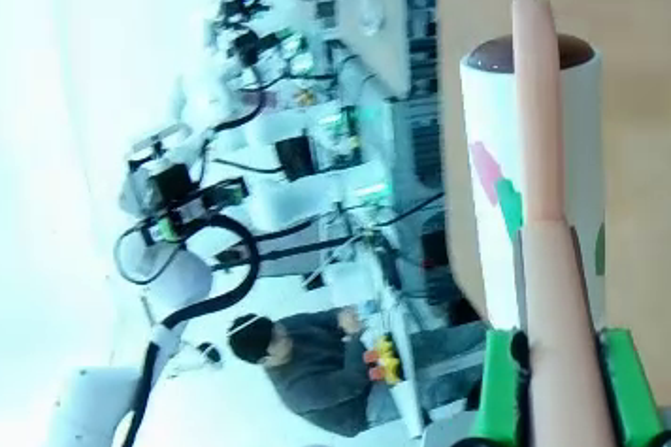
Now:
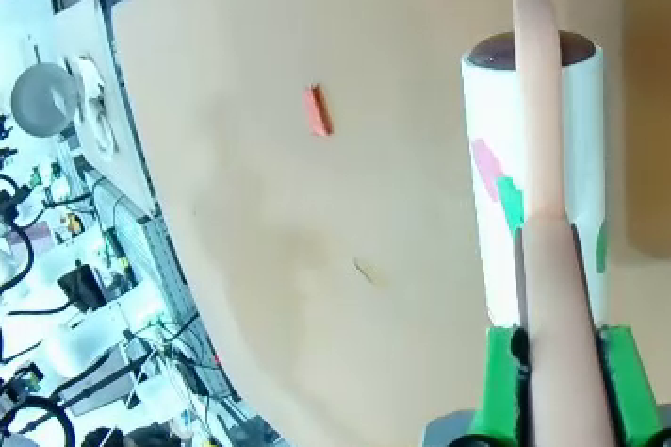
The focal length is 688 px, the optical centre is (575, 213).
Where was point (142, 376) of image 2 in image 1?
[333, 258]
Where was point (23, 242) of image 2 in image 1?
[257, 87]
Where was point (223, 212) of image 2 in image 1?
hidden
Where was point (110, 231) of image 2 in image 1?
[348, 108]
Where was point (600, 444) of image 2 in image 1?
moved
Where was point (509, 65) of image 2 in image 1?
moved
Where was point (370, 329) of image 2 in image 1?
out of view
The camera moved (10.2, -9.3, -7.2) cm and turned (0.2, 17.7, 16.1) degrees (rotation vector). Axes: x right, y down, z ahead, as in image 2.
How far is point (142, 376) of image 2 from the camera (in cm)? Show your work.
In image 1: (333, 258)
Lens distortion: too large to triangulate
Estimated depth ≈ 222.8 cm
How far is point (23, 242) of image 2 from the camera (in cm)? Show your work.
In image 1: (257, 87)
Lens distortion: too large to triangulate
Estimated depth ≈ 146.0 cm
